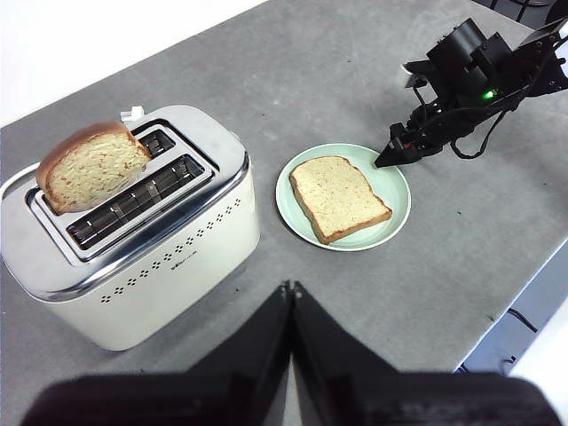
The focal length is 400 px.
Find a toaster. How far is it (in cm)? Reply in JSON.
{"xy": [119, 266], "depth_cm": 36.9}
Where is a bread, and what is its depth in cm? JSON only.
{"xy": [334, 194], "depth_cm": 60.6}
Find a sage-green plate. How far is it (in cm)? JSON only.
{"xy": [387, 182], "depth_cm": 64.6}
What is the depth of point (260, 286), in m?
0.55
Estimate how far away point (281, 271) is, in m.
0.56
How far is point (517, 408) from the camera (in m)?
0.05
